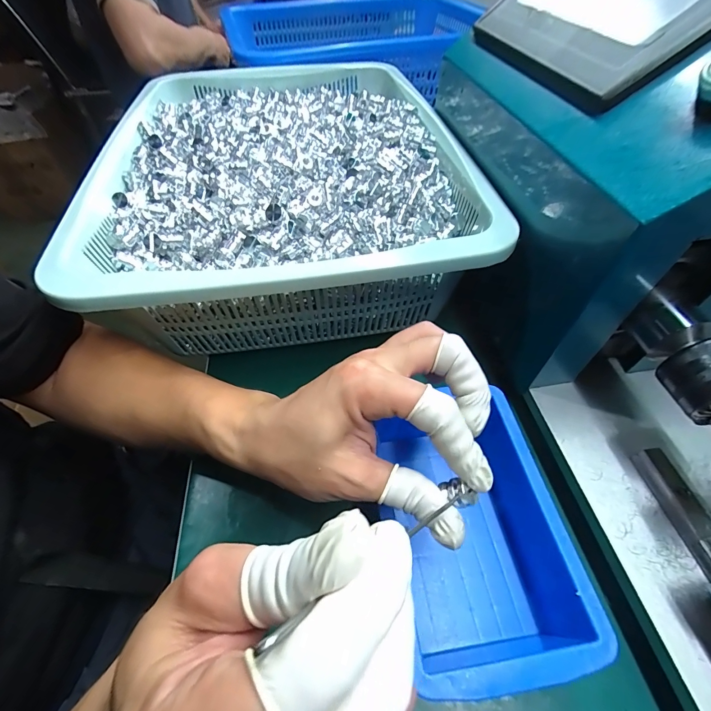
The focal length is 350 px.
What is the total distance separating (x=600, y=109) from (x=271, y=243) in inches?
8.48

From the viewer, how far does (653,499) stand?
21.9cm

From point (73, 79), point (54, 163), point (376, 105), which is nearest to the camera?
point (376, 105)

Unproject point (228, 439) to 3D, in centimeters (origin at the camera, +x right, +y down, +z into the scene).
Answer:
(-7.0, 4.6, 19.3)

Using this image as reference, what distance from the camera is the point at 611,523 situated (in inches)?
8.31

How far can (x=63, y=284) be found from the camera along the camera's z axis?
0.687ft

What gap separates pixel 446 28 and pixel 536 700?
1069 mm

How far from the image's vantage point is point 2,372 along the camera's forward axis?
220mm

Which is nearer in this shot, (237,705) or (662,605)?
(237,705)

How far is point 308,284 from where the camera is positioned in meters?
0.216

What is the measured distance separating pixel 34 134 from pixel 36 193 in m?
0.327

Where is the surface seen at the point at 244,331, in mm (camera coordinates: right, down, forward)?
(-90, -19, 285)

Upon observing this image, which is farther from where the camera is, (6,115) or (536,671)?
(6,115)

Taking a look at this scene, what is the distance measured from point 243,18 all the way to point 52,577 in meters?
0.937

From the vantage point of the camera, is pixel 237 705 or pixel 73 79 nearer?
pixel 237 705

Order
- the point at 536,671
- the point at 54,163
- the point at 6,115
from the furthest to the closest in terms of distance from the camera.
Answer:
the point at 54,163 → the point at 6,115 → the point at 536,671

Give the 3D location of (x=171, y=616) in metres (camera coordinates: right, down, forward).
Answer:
(-0.054, 0.076, 0.102)

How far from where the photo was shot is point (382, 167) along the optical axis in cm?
30.5

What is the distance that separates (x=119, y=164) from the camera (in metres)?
0.327

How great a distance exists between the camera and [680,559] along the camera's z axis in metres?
0.199

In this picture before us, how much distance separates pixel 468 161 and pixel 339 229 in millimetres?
136

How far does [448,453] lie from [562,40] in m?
0.289

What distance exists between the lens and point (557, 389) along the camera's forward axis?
0.269 metres
